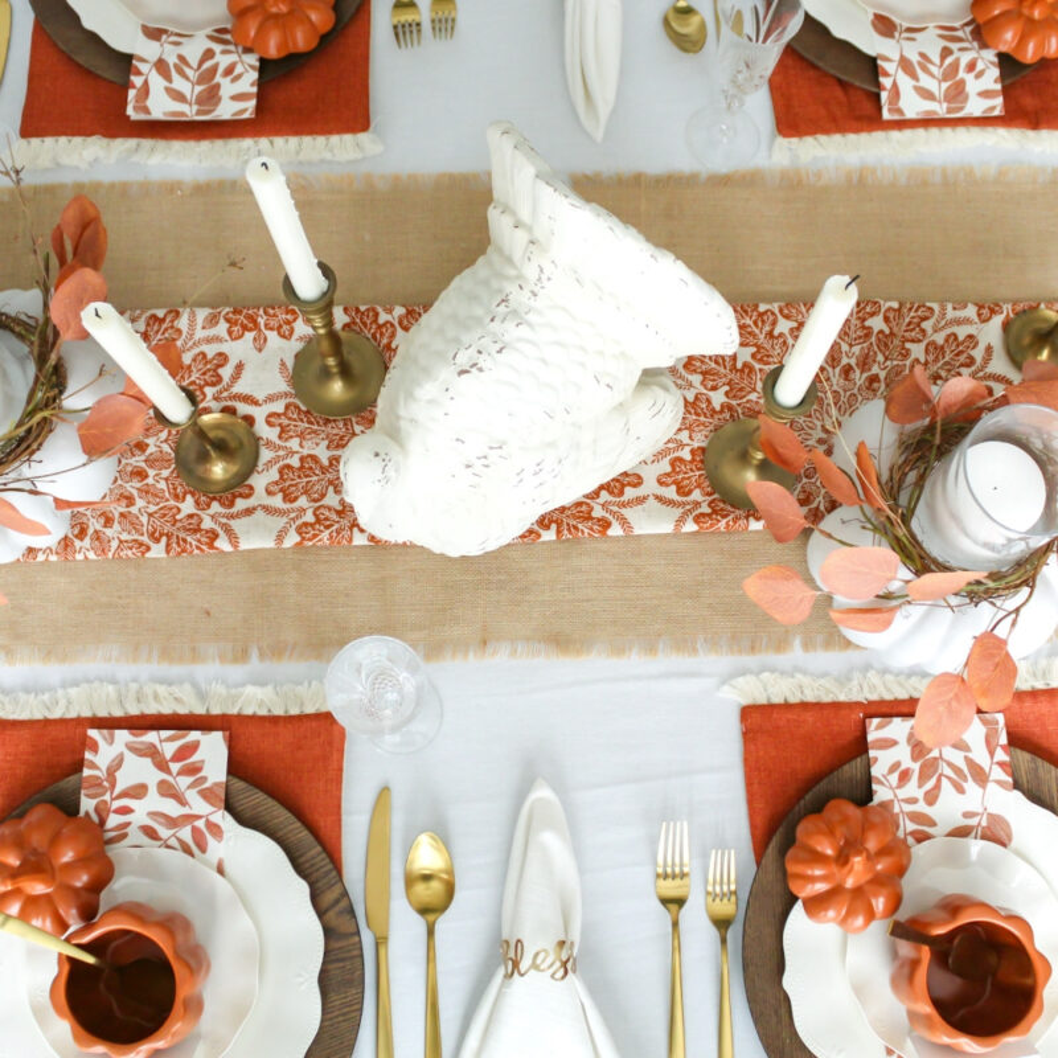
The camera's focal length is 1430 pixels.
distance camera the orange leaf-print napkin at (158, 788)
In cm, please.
104.9
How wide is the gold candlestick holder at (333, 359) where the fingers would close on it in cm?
6.7
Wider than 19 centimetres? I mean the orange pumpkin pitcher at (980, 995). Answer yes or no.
No
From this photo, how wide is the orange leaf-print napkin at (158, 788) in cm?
10.9
